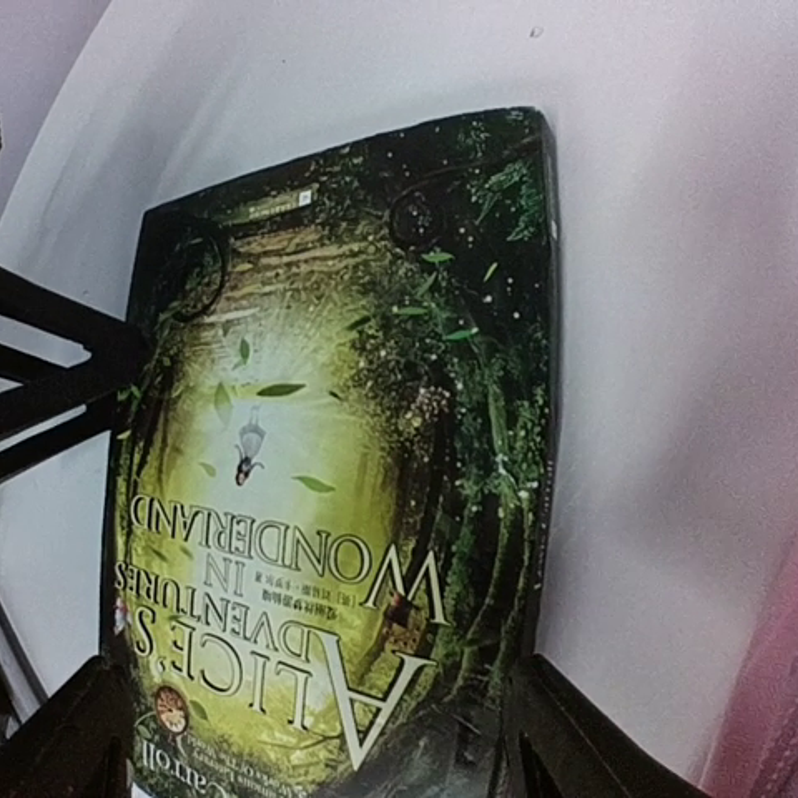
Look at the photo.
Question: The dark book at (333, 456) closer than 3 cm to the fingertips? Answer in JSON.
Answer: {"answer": false}

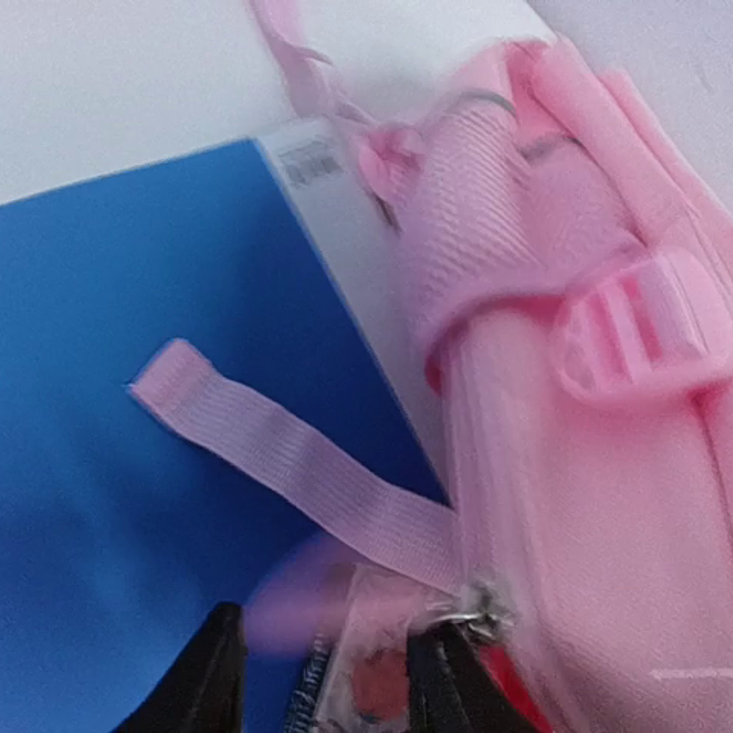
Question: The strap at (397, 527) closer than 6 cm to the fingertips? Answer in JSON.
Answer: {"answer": false}

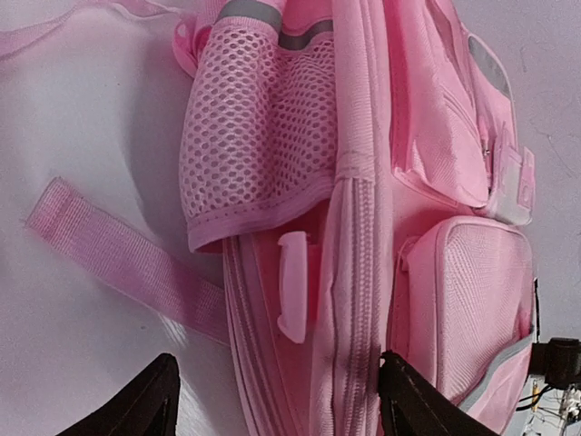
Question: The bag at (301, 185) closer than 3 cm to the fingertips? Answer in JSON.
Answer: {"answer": false}

